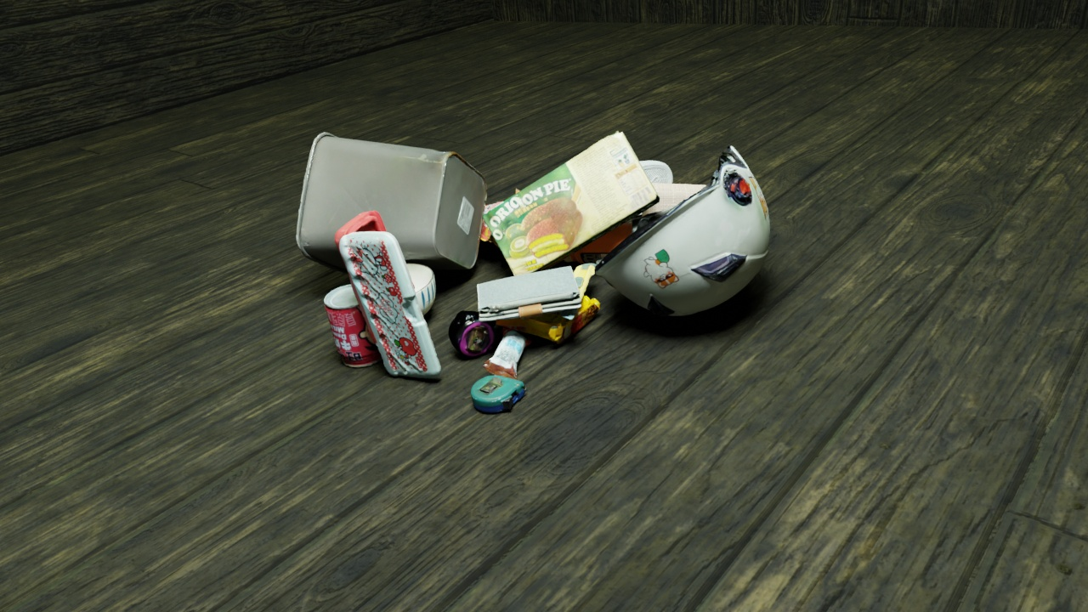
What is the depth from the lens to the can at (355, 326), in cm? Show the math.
Edge pixels: (332, 290), (364, 367)
Real span across the line of sight ≈ 11.0 cm
Apparent span = √((364 − 332)² + (367 − 290)²) = 83 px
Focal length ≈ 780 px
Depth = focal length × real span / apparent span = 780 × 11.0 / 83 = 103.4 cm
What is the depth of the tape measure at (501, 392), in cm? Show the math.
Edge pixels: (470, 394), (525, 394)
Real span across the line of sight ≈ 6.4 cm
Apparent span = 525 − 470 = 55 px
Depth = focal length × real span / apparent span = 780 × 6.4 / 55 = 90.8 cm
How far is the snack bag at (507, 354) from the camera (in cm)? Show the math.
Edge pixels: (512, 330), (499, 375)
Real span across the line of sight ≈ 5.9 cm
Apparent span = √((512 − 499)² + (375 − 330)²) = 47 px
Depth = focal length × real span / apparent span = 780 × 5.9 / 47 = 97.9 cm
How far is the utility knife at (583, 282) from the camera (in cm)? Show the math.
Edge pixels: (582, 264), (572, 319)
Real span across the line of sight ≈ 7.5 cm
Apparent span = √((582 − 572)² + (319 − 264)²) = 56 px
Depth = focal length × real span / apparent span = 780 × 7.5 / 56 = 104.5 cm
